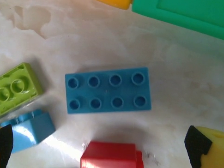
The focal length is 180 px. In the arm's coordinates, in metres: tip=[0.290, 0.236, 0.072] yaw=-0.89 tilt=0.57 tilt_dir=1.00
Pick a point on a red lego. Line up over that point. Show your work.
Red lego: pixel (111, 160)
Going straight down, the gripper lands at: (112, 115)
Gap right in the picture ≈ 0.003 m
Gap up in the picture ≈ -0.024 m
Picture right, in the arm's axes = (cos(yaw), sin(yaw)) = (cos(-0.89), sin(-0.89)) = (0.629, -0.777)
Picture up, in the arm's axes = (-sin(yaw), cos(yaw)) = (0.777, 0.629)
Move = gap right × picture right + gap up × picture up = 0.003 × (0.629, -0.777) + (-0.024) × (0.777, 0.629) = (-0.017, -0.017) m
Target = tip + move = (0.290, 0.236) + (-0.017, -0.017) = (0.273, 0.219) m
Distance to move = √((-0.017)² + (-0.017)²) = 0.024 m
Lined up before the move (within 0.02 m)? 0.024 ≥ 0.02, so no
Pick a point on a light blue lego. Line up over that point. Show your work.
Light blue lego: pixel (28, 130)
Going straight down, the gripper lands at: (112, 115)
Gap right in the picture ≈ -0.058 m
Gap up in the picture ≈ -0.007 m
Picture right, in the arm's axes = (cos(yaw), sin(yaw)) = (cos(-0.89), sin(-0.89)) = (0.629, -0.777)
Picture up, in the arm's axes = (-sin(yaw), cos(yaw)) = (0.777, 0.629)
Move = gap right × picture right + gap up × picture up = -0.058 × (0.629, -0.777) + (-0.007) × (0.777, 0.629) = (-0.042, 0.041) m
Target = tip + move = (0.290, 0.236) + (-0.042, 0.041) = (0.248, 0.277) m
Distance to move = √((-0.042)² + 0.041²) = 0.059 m
Lined up before the move (within 0.02 m)? 0.059 ≥ 0.02, so no
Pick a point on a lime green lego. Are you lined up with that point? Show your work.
Lime green lego: pixel (6, 91)
Going straight down, the gripper lands at: (112, 115)
Gap right in the picture ≈ -0.094 m
Gap up in the picture ≈ 0.021 m
Picture right, in the arm's axes = (cos(yaw), sin(yaw)) = (cos(-0.89), sin(-0.89)) = (0.629, -0.777)
Picture up, in the arm's axes = (-sin(yaw), cos(yaw)) = (0.777, 0.629)
Move = gap right × picture right + gap up × picture up = -0.094 × (0.629, -0.777) + 0.021 × (0.777, 0.629) = (-0.043, 0.086) m
Target = tip + move = (0.290, 0.236) + (-0.043, 0.086) = (0.247, 0.322) m
Distance to move = √((-0.043)² + 0.086²) = 0.096 m
Lined up (within 0.02 m)? 0.096 ≥ 0.02, so no
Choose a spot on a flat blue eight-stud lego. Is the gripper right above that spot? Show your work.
Flat blue eight-stud lego: pixel (107, 89)
Going straight down, the gripper lands at: (112, 115)
Gap right in the picture ≈ -0.001 m
Gap up in the picture ≈ 0.023 m
Picture right, in the arm's axes = (cos(yaw), sin(yaw)) = (cos(-0.89), sin(-0.89)) = (0.629, -0.777)
Picture up, in the arm's axes = (-sin(yaw), cos(yaw)) = (0.777, 0.629)
Move = gap right × picture right + gap up × picture up = -0.001 × (0.629, -0.777) + 0.023 × (0.777, 0.629) = (0.017, 0.015) m
Target = tip + move = (0.290, 0.236) + (0.017, 0.015) = (0.307, 0.251) m
Distance to move = √(0.017² + 0.015²) = 0.023 m
Lined up (within 0.02 m)? 0.023 ≥ 0.02, so no
